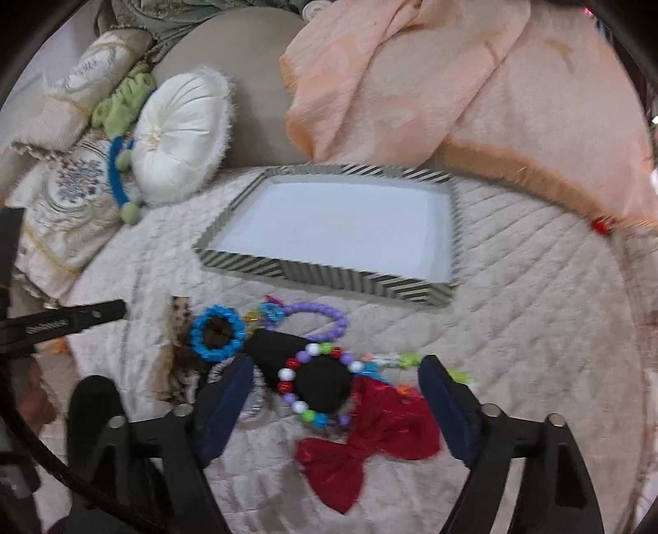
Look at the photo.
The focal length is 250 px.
Who's farther from the camera here, the spot at pixel (x=213, y=369) or the spot at pixel (x=432, y=198)? Reply in plain English. Answer: The spot at pixel (x=432, y=198) sits farther back.
How far is the spot at pixel (x=323, y=268) to the spot at pixel (x=330, y=468)? Reply in plain English. Answer: Somewhere around 17.4 cm.
Of the two, the spot at pixel (x=323, y=268) and the spot at pixel (x=348, y=116), which one is farther back? Reply in plain English. Answer: The farther one is the spot at pixel (x=348, y=116).
If you measured from the camera, would the spot at pixel (x=251, y=200) or the spot at pixel (x=330, y=468) be closer? Reply in plain English. Answer: The spot at pixel (x=330, y=468), I think.
Find the distance between the spot at pixel (x=188, y=351) and the camera. Reply in plain English. Answer: I'd estimate 21.3 cm.
